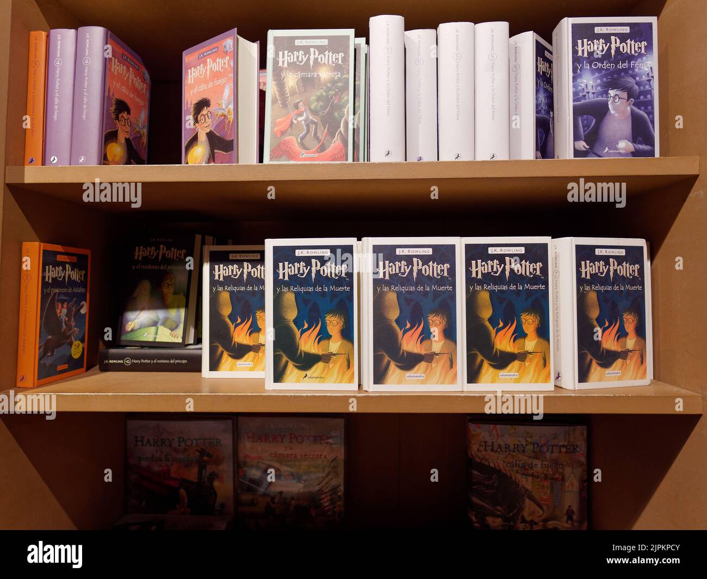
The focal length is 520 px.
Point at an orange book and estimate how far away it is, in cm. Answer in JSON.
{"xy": [52, 312], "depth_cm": 80.7}
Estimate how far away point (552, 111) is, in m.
0.82
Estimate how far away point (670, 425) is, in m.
0.78
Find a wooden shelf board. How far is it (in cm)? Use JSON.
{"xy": [336, 402], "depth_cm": 73.2}
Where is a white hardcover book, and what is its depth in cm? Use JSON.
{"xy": [413, 315], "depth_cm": 76.7}
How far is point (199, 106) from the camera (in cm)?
82.1
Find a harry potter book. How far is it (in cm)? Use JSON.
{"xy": [311, 314], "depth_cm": 78.0}
